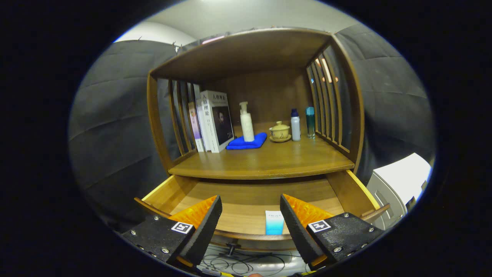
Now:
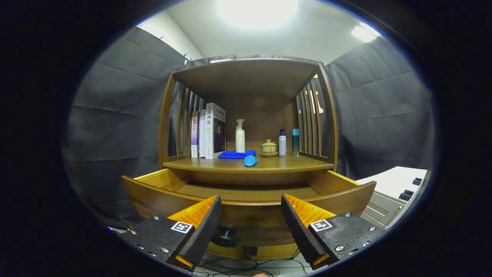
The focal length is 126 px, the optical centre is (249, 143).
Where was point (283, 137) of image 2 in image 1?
[296, 118]
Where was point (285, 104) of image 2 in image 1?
[294, 78]
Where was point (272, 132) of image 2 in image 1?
[284, 110]
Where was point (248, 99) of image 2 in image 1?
[250, 75]
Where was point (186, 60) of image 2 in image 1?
[177, 47]
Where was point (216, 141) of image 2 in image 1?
[220, 131]
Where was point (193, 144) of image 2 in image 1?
[197, 137]
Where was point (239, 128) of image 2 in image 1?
[243, 112]
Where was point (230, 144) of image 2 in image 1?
[238, 129]
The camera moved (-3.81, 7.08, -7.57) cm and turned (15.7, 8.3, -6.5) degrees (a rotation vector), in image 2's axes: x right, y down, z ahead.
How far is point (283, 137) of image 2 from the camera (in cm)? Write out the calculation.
Match in image 1: (296, 118)
Lens distortion: too large to triangulate
Estimated depth ≈ 53.7 cm
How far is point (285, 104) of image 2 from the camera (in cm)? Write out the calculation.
Match in image 1: (294, 78)
Lens distortion: too large to triangulate
Estimated depth ≈ 64.1 cm
